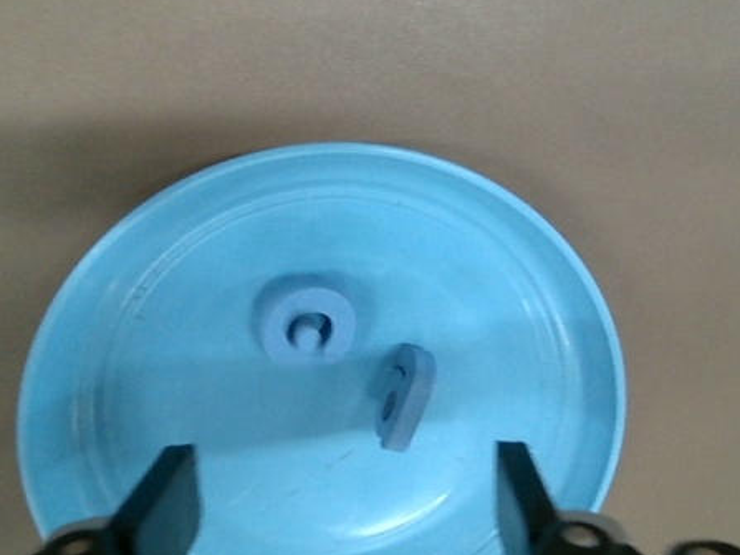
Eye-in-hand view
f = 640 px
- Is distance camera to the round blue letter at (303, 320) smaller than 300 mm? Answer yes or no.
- yes
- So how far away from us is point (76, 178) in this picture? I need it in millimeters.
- around 202 mm
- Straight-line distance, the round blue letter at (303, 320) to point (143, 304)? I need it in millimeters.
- around 52 mm
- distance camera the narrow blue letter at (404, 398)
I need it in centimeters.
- around 22 cm
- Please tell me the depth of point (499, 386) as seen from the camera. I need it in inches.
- around 9 in
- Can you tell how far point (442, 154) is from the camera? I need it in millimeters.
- around 213 mm
